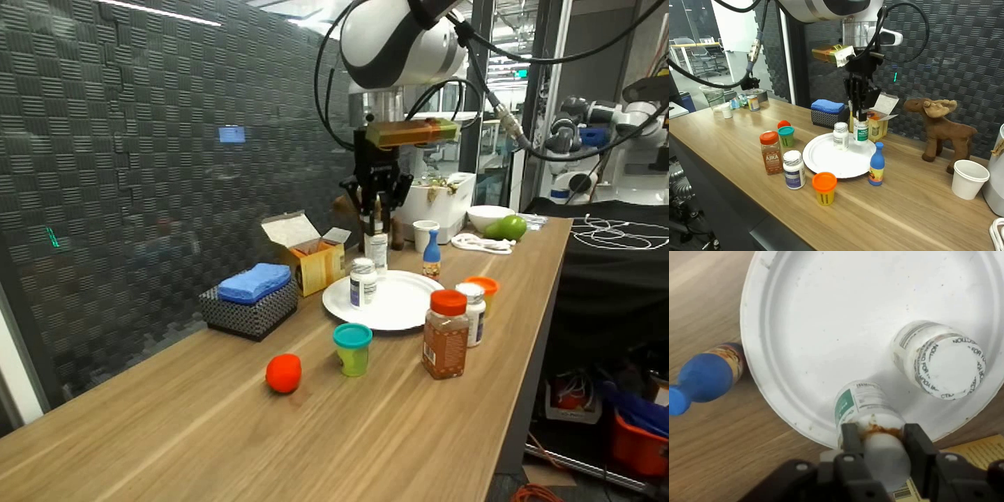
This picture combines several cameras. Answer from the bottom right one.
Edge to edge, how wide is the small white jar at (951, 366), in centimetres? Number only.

4.0

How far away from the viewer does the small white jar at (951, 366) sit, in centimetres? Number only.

19.0

